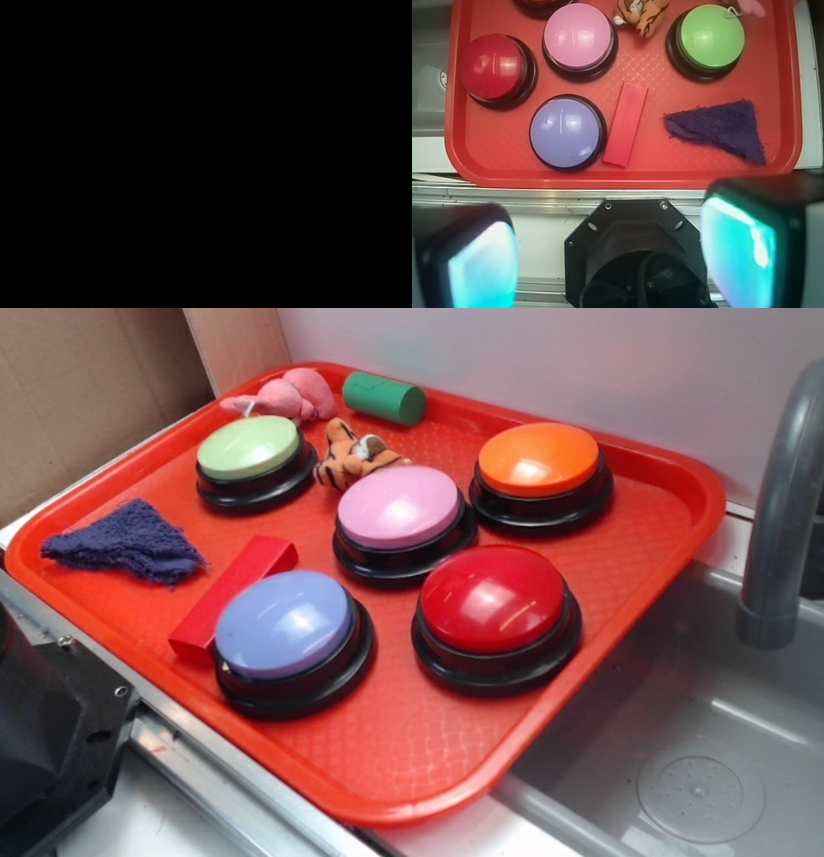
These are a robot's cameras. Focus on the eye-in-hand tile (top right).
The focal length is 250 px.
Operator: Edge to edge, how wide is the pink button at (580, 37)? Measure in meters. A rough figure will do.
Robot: Approx. 0.08 m
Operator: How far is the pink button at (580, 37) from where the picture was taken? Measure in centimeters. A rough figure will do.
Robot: Approx. 27 cm
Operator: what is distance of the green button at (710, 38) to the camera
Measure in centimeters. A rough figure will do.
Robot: Approx. 26 cm
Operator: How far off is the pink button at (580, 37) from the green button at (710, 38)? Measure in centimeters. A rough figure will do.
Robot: Approx. 14 cm
